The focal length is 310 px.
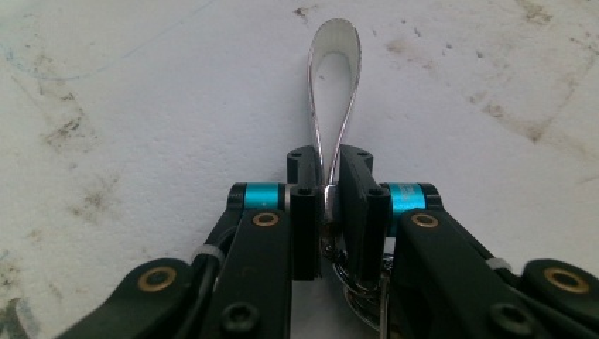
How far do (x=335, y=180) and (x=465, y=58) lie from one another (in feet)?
0.305

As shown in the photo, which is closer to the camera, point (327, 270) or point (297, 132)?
point (327, 270)

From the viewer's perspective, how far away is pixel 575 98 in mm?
129

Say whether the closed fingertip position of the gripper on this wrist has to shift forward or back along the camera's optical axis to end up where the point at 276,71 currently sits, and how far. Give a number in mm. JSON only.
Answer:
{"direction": "forward", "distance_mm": 24}

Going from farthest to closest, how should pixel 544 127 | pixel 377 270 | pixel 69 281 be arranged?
pixel 544 127 → pixel 69 281 → pixel 377 270

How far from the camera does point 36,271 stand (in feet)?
0.336

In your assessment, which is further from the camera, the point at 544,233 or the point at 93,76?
the point at 93,76

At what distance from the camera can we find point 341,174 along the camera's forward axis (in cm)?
9.6

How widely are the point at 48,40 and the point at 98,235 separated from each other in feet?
0.357

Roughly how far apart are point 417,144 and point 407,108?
1.8 centimetres

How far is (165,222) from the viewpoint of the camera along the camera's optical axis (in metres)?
0.109

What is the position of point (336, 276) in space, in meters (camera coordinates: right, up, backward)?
(0.011, -0.031, -0.088)

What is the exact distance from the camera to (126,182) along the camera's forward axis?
116mm

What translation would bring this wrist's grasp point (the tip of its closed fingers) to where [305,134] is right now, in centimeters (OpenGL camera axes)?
(-0.7, 2.1, -1.0)

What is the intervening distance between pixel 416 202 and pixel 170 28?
0.463 feet

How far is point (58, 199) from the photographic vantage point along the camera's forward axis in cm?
11.3

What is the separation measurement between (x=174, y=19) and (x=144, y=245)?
113 millimetres

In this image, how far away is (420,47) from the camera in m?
0.143

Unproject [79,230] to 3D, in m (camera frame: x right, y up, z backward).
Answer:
(-0.078, -0.022, -0.108)

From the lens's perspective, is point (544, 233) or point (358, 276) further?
point (544, 233)

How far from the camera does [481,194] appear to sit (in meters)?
0.112

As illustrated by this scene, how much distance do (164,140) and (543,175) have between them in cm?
14.7

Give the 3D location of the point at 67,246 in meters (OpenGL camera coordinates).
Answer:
(-0.081, -0.027, -0.106)

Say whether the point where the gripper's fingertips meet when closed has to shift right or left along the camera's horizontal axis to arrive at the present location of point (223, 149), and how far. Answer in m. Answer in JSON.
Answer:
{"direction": "left", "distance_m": 0.040}

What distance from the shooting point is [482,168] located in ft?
0.381

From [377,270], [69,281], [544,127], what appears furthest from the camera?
[544,127]

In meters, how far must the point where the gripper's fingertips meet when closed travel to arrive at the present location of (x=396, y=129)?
0.039
